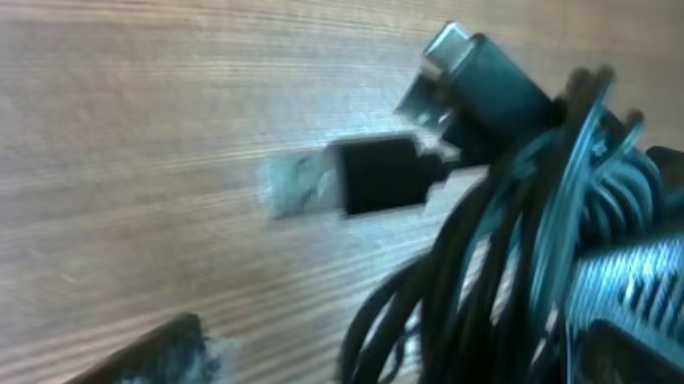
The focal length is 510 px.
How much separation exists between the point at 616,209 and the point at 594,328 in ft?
0.12

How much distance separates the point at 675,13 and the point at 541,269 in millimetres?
632

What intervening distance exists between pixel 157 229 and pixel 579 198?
18.6 centimetres

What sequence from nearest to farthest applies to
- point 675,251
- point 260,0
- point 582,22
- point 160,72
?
point 675,251 < point 160,72 < point 260,0 < point 582,22

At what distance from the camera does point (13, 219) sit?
0.20 metres

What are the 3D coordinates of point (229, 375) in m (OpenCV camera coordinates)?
(-0.053, 0.088, 0.254)

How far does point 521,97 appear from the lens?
102mm

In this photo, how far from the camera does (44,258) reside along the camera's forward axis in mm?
209

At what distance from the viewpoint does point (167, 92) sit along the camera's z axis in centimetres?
23.2

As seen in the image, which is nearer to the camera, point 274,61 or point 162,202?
point 162,202

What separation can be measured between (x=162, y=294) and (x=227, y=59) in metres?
0.11

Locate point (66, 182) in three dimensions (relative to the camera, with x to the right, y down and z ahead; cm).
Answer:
(-10.8, -0.4, 21.2)

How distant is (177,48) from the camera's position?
233 mm

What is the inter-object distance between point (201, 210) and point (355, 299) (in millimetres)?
104

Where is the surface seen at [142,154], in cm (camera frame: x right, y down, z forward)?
(-8.5, -1.6, 22.7)

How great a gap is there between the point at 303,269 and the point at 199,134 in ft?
0.29

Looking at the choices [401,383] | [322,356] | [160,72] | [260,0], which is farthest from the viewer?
[401,383]

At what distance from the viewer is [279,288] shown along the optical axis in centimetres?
26.7

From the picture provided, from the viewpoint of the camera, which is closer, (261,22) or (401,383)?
(261,22)

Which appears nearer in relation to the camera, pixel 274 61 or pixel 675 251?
pixel 675 251

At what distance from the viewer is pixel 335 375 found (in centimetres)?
28.9

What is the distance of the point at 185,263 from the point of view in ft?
0.79

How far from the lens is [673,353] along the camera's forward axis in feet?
0.37
